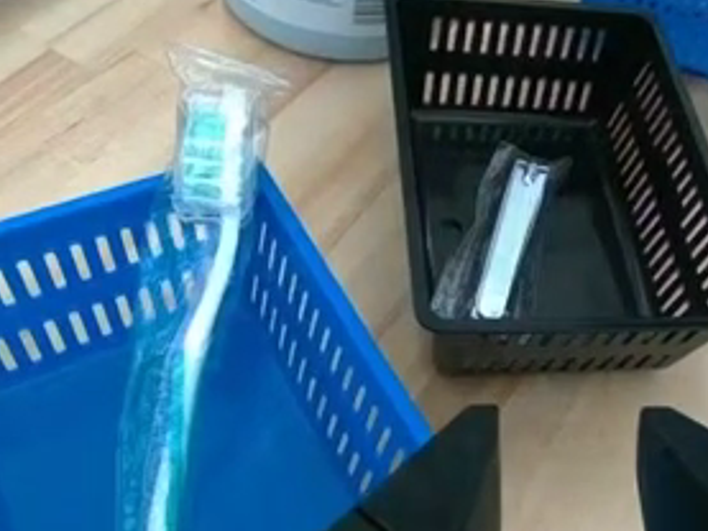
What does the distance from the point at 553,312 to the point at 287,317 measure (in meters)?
0.10

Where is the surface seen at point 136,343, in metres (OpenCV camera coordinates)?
(-0.056, 0.021, 0.232)

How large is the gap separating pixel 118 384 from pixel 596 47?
22.5 centimetres

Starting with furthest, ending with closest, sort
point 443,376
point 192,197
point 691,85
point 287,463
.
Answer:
1. point 691,85
2. point 443,376
3. point 287,463
4. point 192,197

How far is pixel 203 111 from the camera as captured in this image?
243mm

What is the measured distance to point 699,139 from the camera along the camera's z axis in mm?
286

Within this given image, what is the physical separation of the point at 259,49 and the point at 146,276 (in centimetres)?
16.6

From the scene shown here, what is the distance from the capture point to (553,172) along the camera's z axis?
329mm

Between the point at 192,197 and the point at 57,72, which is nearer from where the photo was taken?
the point at 192,197

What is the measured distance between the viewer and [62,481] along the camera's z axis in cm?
25.4

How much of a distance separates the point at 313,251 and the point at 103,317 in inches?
3.08

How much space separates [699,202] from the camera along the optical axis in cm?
28.0

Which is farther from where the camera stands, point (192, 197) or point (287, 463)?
point (287, 463)

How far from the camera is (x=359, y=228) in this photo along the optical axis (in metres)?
0.32

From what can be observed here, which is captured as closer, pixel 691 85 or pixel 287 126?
pixel 287 126

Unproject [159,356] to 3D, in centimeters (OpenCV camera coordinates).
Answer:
(-5.0, 2.4, 23.1)

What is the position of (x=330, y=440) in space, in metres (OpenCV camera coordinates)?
(-0.006, 0.054, 0.257)

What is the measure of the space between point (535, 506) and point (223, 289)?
11.8 centimetres

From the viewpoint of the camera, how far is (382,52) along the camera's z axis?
1.219 ft

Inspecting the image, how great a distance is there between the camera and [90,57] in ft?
1.20

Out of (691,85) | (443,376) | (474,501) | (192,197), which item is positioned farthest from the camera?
(691,85)

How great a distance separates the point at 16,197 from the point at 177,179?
0.11m

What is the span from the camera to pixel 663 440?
8.7cm
